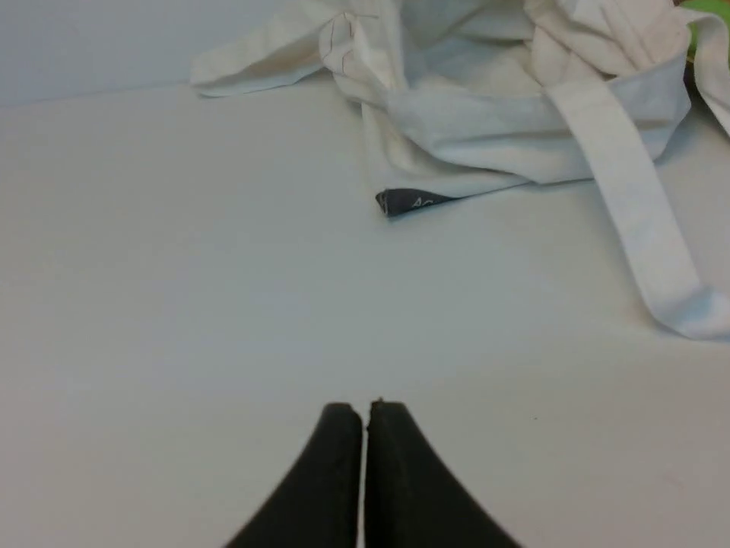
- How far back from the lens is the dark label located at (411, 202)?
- about 39 cm
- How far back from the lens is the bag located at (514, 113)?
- about 36 cm
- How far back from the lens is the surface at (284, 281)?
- about 36 cm
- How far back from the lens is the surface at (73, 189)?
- about 45 cm
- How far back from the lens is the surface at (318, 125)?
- about 48 cm
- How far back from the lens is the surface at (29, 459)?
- about 28 cm
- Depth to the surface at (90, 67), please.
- about 54 cm
